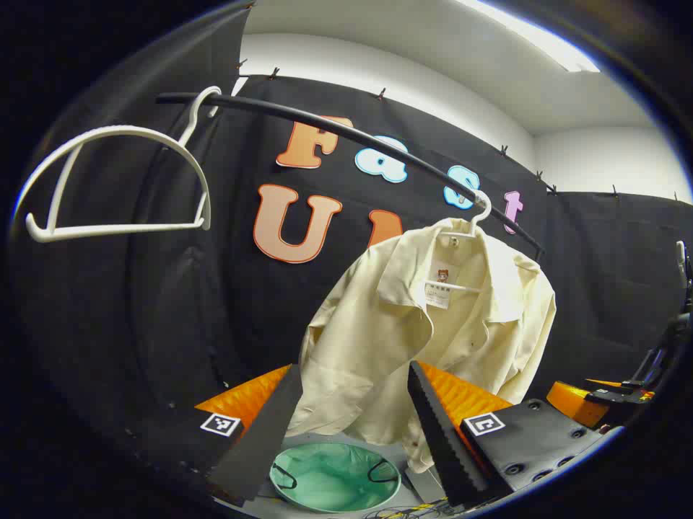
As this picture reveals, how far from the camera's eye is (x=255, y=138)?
779mm

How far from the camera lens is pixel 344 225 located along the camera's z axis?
86.1 centimetres

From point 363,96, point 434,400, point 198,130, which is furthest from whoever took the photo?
point 363,96

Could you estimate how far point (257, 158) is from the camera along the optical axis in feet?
2.61

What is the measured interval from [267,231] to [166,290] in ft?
1.54

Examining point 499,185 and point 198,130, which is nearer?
point 198,130

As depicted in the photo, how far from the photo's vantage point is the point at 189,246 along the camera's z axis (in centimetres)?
73.7

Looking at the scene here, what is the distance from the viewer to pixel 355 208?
85.9 cm

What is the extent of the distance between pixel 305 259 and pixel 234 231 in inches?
12.44

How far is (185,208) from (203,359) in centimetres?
70.3

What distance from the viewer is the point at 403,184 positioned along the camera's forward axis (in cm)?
86.5

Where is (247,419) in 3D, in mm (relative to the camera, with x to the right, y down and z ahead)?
(-46, 83, 74)

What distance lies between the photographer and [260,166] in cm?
80.2

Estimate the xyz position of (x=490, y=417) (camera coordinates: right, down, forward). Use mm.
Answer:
(61, 77, 61)

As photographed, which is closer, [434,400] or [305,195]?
[434,400]

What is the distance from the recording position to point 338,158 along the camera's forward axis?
0.84m

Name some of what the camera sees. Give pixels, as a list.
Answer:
- shirt (428, 325)

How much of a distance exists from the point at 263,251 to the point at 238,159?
45.4cm
